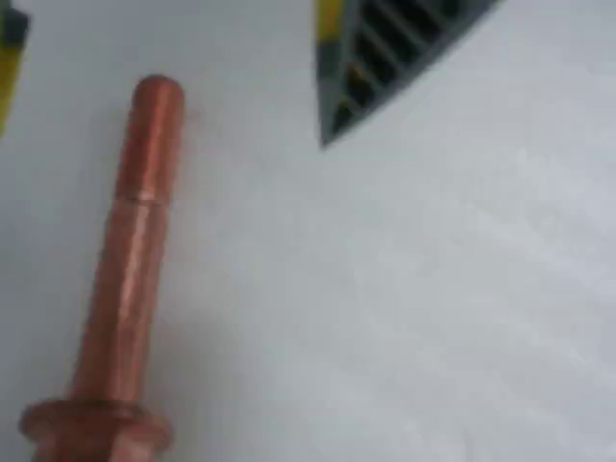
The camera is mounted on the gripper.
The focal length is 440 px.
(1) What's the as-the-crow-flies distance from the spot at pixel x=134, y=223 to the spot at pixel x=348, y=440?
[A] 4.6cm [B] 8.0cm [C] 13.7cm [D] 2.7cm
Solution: [C]
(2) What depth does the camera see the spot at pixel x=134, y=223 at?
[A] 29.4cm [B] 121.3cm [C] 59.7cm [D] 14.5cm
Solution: [D]
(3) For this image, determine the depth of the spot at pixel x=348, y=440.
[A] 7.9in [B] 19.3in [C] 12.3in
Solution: [A]
